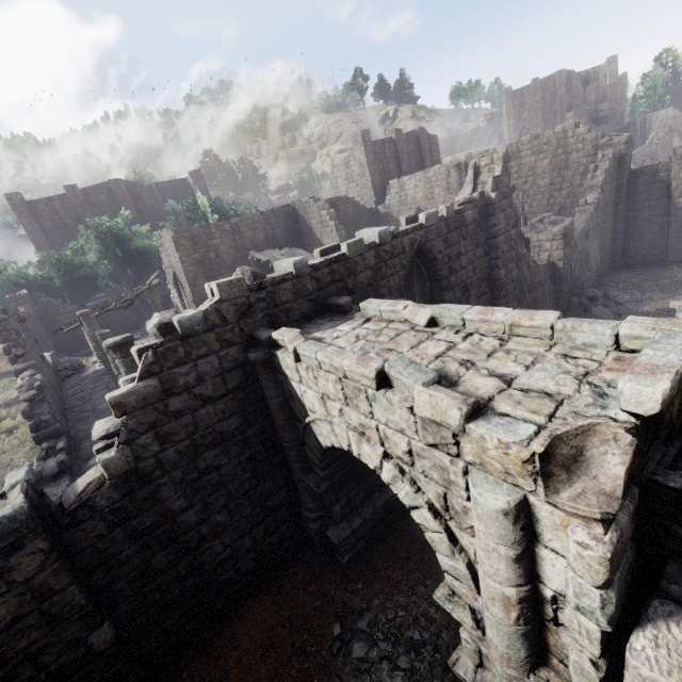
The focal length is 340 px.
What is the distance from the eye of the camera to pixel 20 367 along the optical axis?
44.3 ft

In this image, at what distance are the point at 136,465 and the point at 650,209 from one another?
2831 centimetres

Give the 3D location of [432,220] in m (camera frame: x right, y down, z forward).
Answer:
(2.48, -3.29, 9.27)

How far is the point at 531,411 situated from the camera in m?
2.87

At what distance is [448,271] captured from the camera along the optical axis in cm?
1028

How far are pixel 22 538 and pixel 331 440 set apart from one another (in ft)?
13.6

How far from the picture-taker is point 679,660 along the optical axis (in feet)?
7.77

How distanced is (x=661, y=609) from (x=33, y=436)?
15141mm

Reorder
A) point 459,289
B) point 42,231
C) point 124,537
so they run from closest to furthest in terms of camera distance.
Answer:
point 124,537
point 459,289
point 42,231

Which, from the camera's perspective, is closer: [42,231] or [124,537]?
[124,537]

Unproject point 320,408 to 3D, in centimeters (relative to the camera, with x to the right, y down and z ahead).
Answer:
(-32, 105, 532)

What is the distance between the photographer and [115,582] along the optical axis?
17.7ft

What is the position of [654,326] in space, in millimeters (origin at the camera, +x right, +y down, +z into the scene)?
(2876, -132, 3125)

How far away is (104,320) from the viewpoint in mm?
29203

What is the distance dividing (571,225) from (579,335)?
14.8 meters

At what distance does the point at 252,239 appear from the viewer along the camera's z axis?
2675 centimetres

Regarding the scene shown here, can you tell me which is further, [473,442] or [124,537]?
[124,537]

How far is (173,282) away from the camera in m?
27.7

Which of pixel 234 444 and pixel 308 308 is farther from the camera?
pixel 308 308

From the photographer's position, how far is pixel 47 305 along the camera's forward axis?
87.5 feet

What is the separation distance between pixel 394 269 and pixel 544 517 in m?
6.83

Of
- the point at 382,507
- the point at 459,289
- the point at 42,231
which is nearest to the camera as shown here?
the point at 382,507

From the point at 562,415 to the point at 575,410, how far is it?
0.12m
